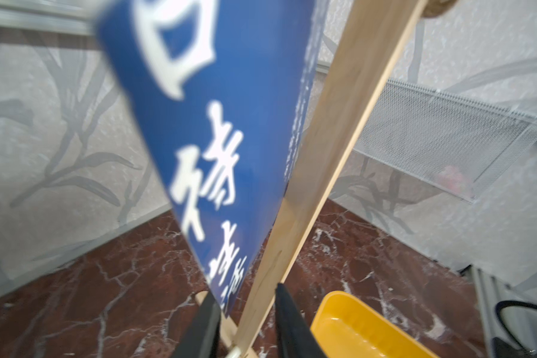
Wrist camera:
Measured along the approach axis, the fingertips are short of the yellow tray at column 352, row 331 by 15.6 centimetres.
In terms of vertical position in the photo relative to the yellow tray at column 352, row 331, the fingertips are further up.
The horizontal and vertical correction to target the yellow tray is 19.8 centimetres to the right and 32.8 centimetres down.
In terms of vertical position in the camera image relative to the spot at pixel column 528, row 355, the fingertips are further up.
